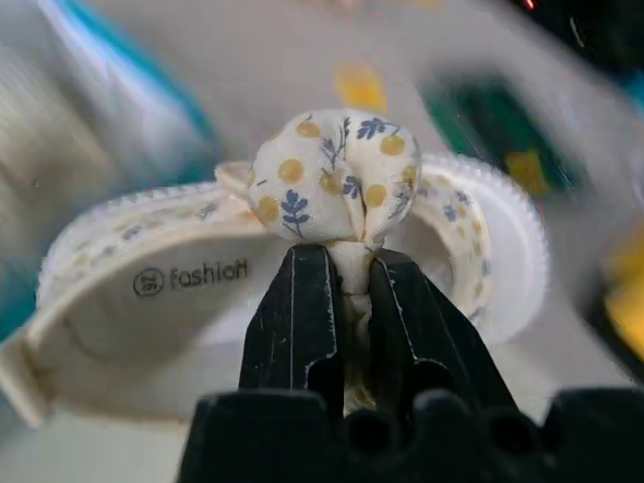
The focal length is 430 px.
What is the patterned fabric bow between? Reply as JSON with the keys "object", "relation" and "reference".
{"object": "patterned fabric bow", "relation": "between", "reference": "black gripper jaws"}
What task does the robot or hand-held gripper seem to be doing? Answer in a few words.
Picking up a shoe
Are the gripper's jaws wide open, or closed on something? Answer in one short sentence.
The jaws are closed on part of the shoe.
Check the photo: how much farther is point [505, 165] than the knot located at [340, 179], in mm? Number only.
255
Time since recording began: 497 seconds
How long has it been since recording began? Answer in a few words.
497 seconds
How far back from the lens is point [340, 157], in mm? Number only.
95
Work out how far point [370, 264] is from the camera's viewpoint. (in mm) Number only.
90
